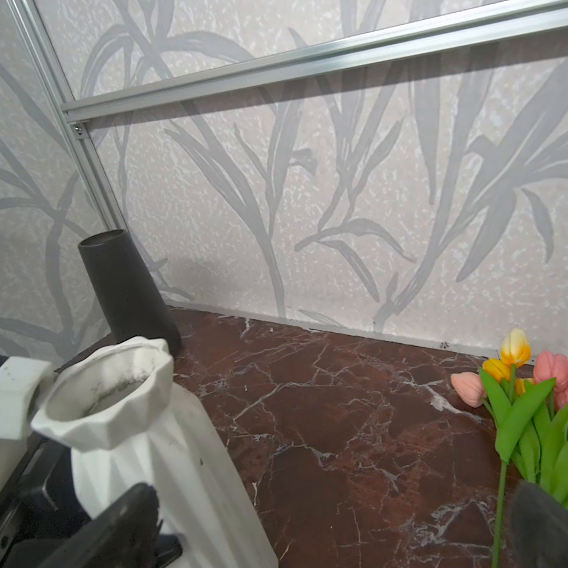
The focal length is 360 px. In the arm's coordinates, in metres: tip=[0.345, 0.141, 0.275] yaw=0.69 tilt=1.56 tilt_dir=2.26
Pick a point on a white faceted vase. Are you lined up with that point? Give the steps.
White faceted vase: at (136, 428)
Spot straight below the gripper: below the picture
Gap right in the picture ≈ -0.113 m
Gap up in the picture ≈ 0.086 m
Picture right, in the arm's axes = (cos(yaw), sin(yaw)) = (cos(0.69), sin(0.69)) = (0.771, 0.637)
Picture up, in the arm's axes = (-sin(yaw), cos(yaw)) = (-0.637, 0.771)
Move = gap right × picture right + gap up × picture up = -0.113 × (0.771, 0.637) + 0.086 × (-0.637, 0.771) = (-0.142, -0.006) m
Target = tip + move = (0.345, 0.141) + (-0.142, -0.006) = (0.203, 0.135) m
Length of the move = √((-0.142)² + (-0.006)²) = 0.142 m
Lined up (within 0.02 m)? 0.142 ≥ 0.02, so no
